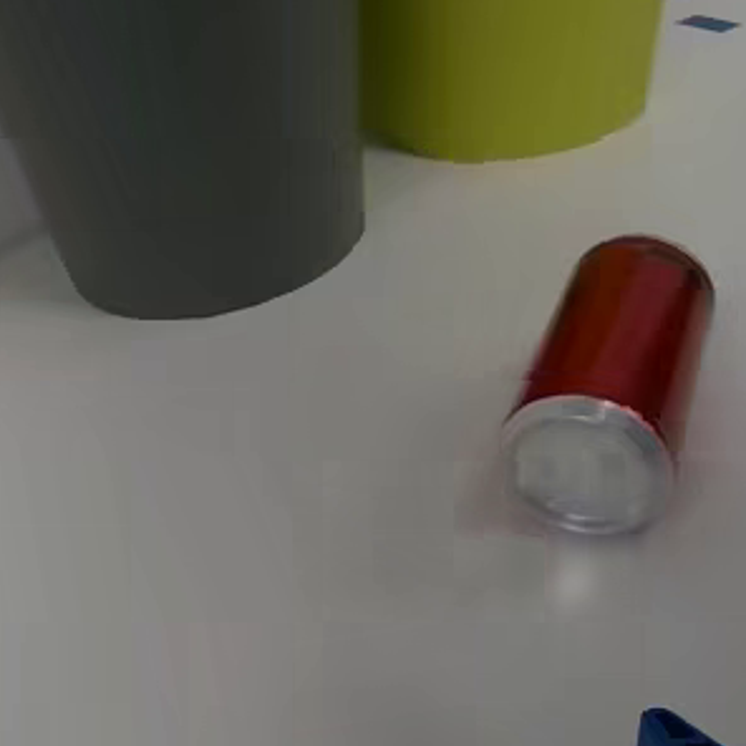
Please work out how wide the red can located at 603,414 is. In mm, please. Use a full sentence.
The physical width of the red can located at 603,414 comes out to 47 millimeters.
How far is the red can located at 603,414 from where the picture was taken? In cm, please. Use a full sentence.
The red can located at 603,414 has a depth from the camera of 28 centimeters.
